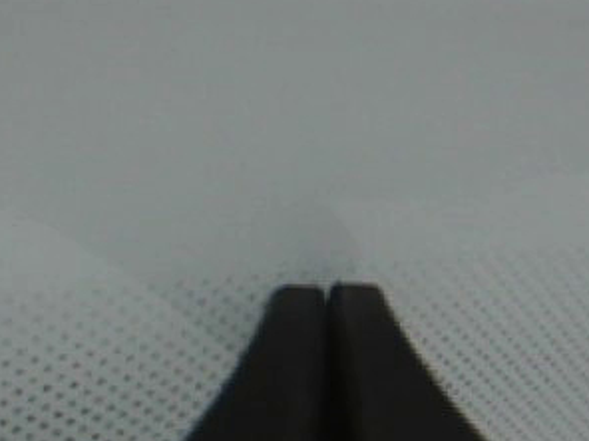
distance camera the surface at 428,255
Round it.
0.13 metres.
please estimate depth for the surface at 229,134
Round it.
0.11 metres.
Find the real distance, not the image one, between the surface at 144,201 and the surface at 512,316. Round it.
0.06 metres.
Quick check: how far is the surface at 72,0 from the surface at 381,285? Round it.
0.05 metres.
